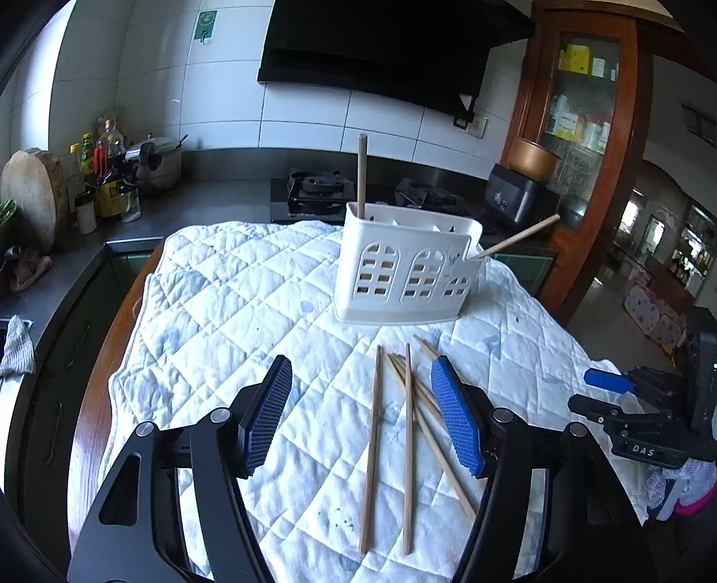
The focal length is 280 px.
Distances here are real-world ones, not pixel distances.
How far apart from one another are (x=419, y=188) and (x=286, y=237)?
639 millimetres

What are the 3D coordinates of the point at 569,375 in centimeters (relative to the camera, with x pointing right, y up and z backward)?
(33.2, -13.6, -33.6)

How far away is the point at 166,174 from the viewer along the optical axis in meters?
0.673

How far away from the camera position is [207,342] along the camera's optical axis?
0.286 meters

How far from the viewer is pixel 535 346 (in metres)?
0.383

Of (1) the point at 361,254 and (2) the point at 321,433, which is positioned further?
(1) the point at 361,254

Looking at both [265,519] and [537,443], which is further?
[265,519]

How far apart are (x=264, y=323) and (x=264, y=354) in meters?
0.051

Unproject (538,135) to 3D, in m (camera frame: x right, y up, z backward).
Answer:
(0.860, 0.754, -0.985)

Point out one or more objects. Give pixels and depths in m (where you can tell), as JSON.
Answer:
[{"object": "white plastic utensil holder", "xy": [406, 274], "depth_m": 0.329}, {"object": "wooden block", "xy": [32, 197]}, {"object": "gas hob", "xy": [323, 191], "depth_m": 0.780}, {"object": "white quilted cloth", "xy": [251, 314], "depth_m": 0.339}, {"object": "dark appliance", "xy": [511, 197], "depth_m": 0.921}]

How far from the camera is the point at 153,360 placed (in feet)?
0.801

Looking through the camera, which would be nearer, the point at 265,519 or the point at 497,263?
the point at 265,519

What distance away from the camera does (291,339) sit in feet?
1.047

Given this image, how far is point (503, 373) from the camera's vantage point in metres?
0.328

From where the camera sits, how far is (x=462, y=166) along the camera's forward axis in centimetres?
119.5

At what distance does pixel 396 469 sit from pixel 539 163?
1100 mm

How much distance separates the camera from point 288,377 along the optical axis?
111 millimetres

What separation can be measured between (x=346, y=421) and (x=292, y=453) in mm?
61
